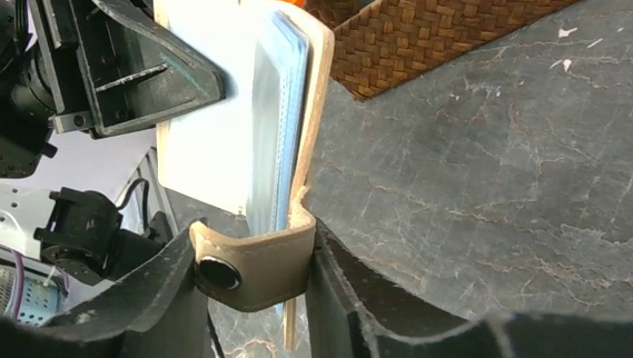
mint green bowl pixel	can't see any mint green bowl
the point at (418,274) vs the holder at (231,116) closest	the holder at (231,116)
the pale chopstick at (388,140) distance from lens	no pale chopstick in this image
